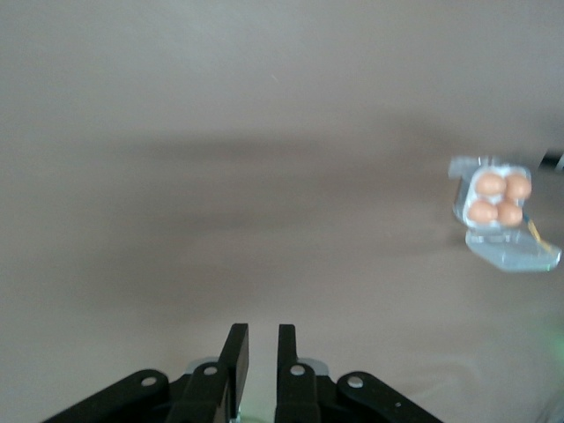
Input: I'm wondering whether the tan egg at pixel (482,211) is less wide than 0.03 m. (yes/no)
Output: no
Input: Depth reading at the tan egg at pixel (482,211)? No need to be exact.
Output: around 0.54 m
